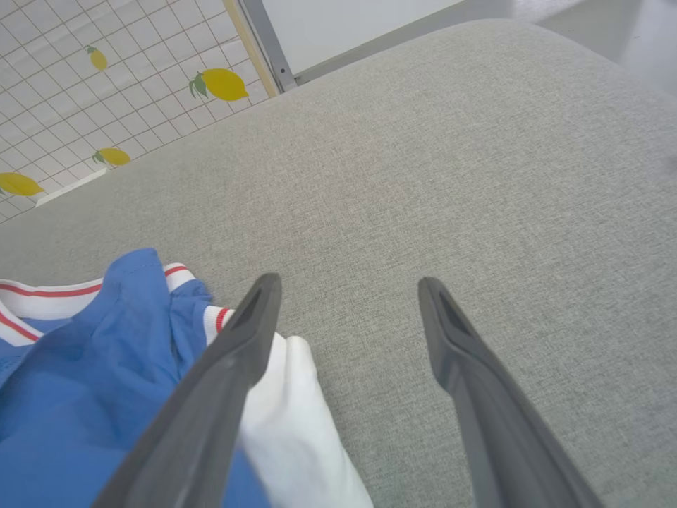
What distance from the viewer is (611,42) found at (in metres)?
0.818

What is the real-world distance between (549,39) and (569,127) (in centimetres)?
13.7

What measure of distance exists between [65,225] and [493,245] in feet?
1.288

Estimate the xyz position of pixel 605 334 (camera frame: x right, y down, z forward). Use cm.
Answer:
(12.9, 3.9, 16.6)

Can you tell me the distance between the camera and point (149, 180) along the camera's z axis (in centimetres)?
34.6

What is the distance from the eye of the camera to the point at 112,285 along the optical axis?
22.2 centimetres

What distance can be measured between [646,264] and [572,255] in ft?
0.115

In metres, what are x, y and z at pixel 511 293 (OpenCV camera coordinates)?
(0.093, 0.021, 0.186)

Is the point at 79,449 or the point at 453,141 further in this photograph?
the point at 453,141

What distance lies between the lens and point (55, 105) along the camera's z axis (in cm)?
74.0

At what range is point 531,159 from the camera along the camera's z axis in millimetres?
236

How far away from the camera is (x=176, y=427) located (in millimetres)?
62

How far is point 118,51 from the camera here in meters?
0.699

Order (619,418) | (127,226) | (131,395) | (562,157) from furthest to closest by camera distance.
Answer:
(127,226), (562,157), (131,395), (619,418)

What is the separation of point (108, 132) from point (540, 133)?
92.1 cm

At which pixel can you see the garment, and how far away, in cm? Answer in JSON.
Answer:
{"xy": [62, 381], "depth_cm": 18.9}

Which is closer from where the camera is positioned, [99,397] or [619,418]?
[619,418]

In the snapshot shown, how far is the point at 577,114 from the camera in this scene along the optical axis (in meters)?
0.251
